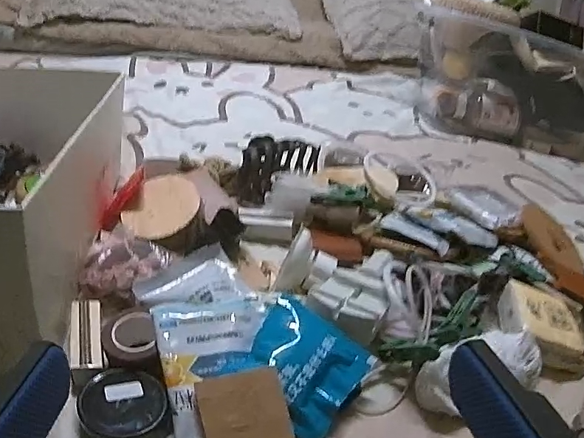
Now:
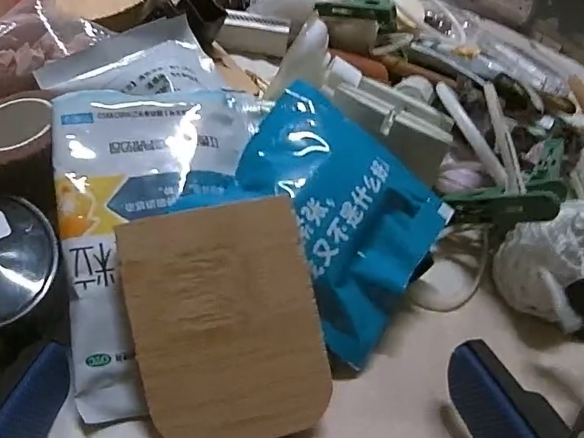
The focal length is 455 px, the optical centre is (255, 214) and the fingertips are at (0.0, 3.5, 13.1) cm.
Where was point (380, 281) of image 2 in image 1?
[327, 402]
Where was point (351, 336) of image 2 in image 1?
[310, 430]
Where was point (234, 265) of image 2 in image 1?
[250, 398]
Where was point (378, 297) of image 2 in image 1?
[326, 410]
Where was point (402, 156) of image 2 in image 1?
[345, 330]
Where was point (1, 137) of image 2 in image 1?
[129, 340]
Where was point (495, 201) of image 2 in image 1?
[406, 349]
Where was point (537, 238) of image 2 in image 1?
[432, 369]
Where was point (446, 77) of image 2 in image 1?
[405, 244]
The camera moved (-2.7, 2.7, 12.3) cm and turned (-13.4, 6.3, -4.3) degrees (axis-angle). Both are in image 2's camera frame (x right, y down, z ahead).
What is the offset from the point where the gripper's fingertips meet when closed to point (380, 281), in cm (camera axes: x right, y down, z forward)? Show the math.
Same point in image 1: (327, 402)
Lens distortion: significant, but it mostly cancels in the depth
With the camera's turn undone = (327, 402) rotated by (13.4, -6.3, 4.3) degrees = (264, 288)
Disparity in x = 264 - 380 = -116 px
Pixels from centre = 264 - 255 = 9 px
Depth = (focal length × move right - pixels from centre × move ahead) / disparity = (455 × (-2.7) - 9 × 12.3) / (-116) = (-1228.5 - 110.7) / (-116) = -1339.2 / (-116) = 11.5 cm
Right of the camera = (x - centre x) × depth / focal length = (380 - 255) × 11.5 / 455 = 3.2 cm
Down from the camera = (y - centre y) × depth / focal length = (281 - 214) × 11.5 / 455 = 1.7 cm
Offset = (right, down, depth) - fingertips = (3.2, 1.7, 11.5) - (0.0, 3.5, 13.1) = (3.2, -1.8, -1.6) cm
Would the fingertips close on that exact spot? no
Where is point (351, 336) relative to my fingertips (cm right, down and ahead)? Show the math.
Same point in image 1: (310, 430)
Lens distortion: significant, but it mostly cancels in the depth
With the camera's turn undone = (310, 430) rotated by (13.4, -6.3, 4.3) degrees = (246, 311)
Disparity in x = 246 - 351 = -105 px
Pixels from centre = 246 - 255 = -9 px
Depth = (focal length × move right - pixels from centre × move ahead) / disparity = (455 × (-2.7) - (-9) × 12.3) / (-105) = (-1228.5 - (-110.7)) / (-105) = -1117.8 / (-105) = 10.6 cm
Right of the camera ≈ 2.4 cm
Down from the camera ≈ 3.0 cm
Offset = (right, down, depth) - fingertips = (2.4, 3.0, 10.6) - (0.0, 3.5, 13.1) = (2.4, -0.5, -2.5) cm
Would the fingertips close on that exact spot? maybe
